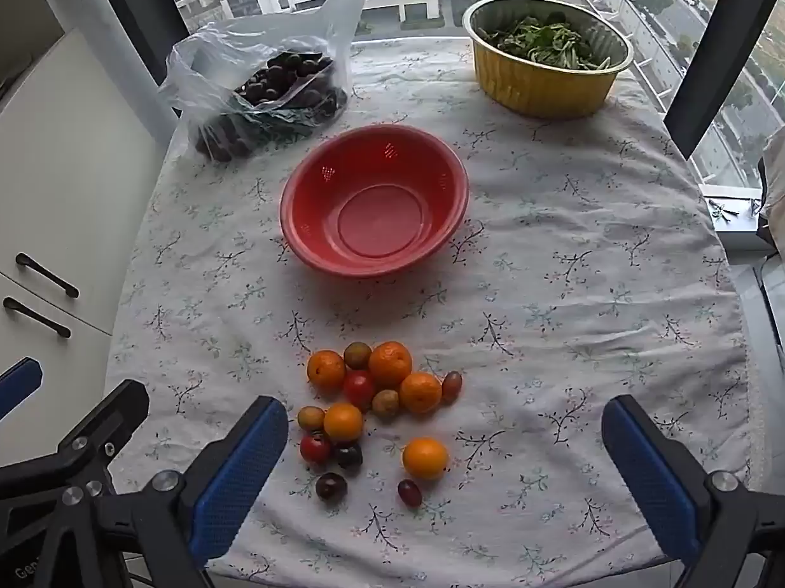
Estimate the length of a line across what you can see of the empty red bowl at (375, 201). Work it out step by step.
Real span ≈ 19.5 cm
Opposite edges: (285, 236), (462, 165)
Span in the image = √((462 − 285)² + (236 − 165)²) = 191 px
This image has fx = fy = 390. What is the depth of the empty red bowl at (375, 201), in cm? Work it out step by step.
Distance from the camera = focal length × real span ÷ span in the image = 390 × 19.5 ÷ 191 = 39.8 cm
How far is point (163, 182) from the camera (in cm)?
47.8
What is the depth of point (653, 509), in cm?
8.0
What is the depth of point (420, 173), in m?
0.433
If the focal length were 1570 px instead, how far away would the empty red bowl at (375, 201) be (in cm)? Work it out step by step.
Distance from the camera = focal length × real span ÷ span in the image = 1570 × 19.5 ÷ 191 = 160.3 cm
